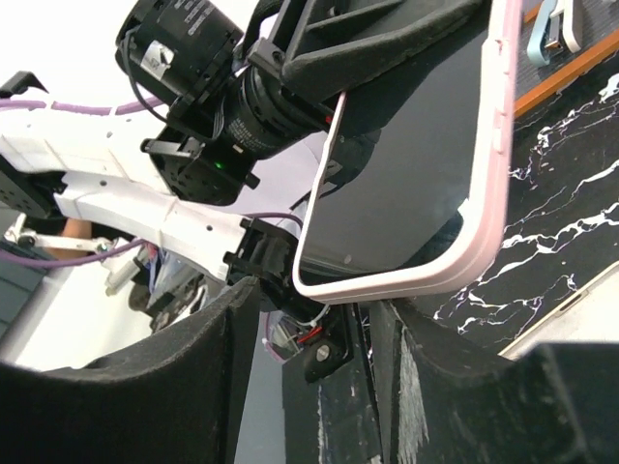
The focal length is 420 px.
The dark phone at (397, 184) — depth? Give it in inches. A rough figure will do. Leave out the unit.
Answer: 5
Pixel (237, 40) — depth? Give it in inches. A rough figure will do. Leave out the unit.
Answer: 10
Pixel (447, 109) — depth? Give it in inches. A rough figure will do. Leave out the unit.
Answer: 5
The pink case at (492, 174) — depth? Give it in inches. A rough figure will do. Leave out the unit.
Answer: 4
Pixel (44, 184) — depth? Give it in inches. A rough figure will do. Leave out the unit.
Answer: 17
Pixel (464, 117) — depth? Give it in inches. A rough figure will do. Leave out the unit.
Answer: 4
